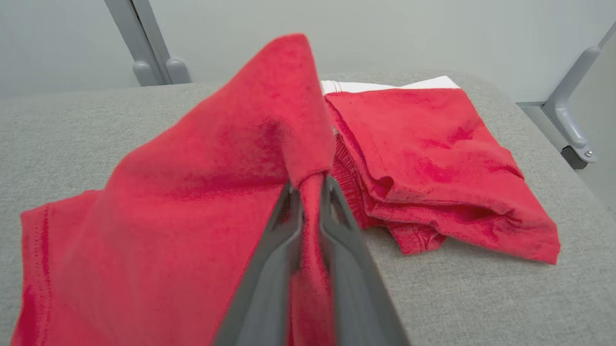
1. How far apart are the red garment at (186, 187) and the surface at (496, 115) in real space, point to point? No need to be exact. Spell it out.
Thirteen inches
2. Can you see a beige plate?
No
